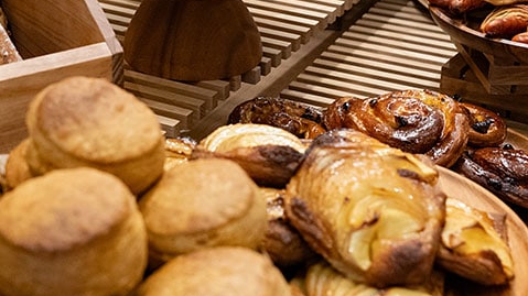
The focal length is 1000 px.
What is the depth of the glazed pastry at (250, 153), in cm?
82.1
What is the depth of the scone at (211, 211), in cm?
63.2
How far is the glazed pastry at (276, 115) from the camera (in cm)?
119.3
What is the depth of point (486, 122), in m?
1.235
